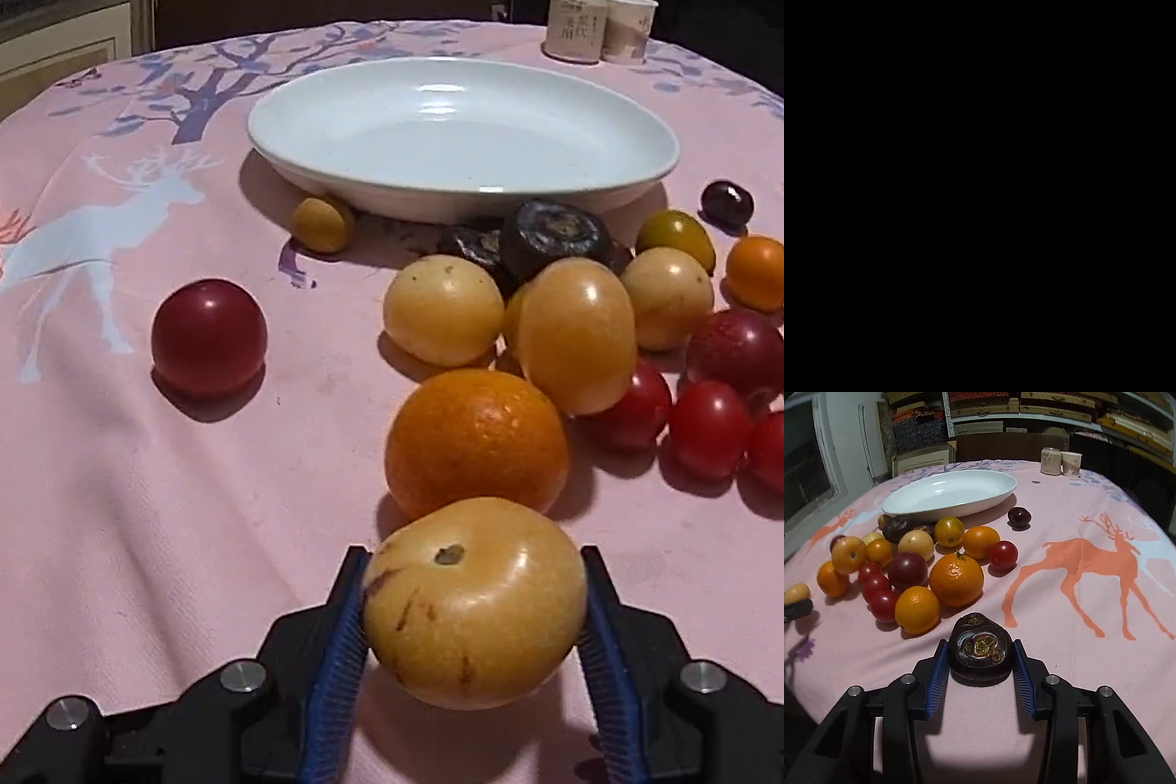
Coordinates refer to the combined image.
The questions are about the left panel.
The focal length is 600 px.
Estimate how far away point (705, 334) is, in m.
0.197
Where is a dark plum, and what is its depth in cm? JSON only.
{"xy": [729, 203], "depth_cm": 30.9}
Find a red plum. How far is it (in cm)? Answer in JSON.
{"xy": [208, 339], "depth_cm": 17.8}
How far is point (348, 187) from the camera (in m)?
0.245
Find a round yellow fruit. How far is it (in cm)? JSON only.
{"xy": [476, 613], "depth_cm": 9.1}
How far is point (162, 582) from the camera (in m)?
0.135
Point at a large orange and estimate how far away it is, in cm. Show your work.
Location: (477, 444)
Edge pixels: (385, 446), (567, 437)
Size in pixels = sqrt((567 - 385)^2 + (446 - 437)^2) = 182 px
Real size: about 4.6 cm
Distance = focal length * real size / size in pixels = 600 * 4.6 / 182 = 15.2 cm
